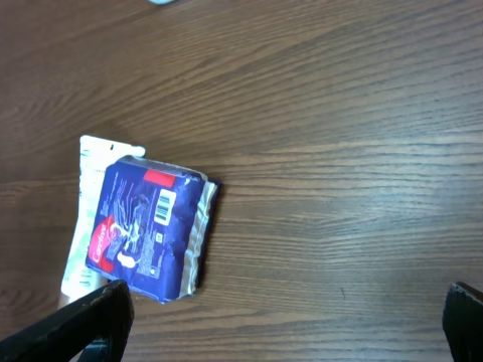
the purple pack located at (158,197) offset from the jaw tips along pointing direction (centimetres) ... 21
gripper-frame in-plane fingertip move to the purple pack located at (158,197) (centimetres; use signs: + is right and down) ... (-13, 8)
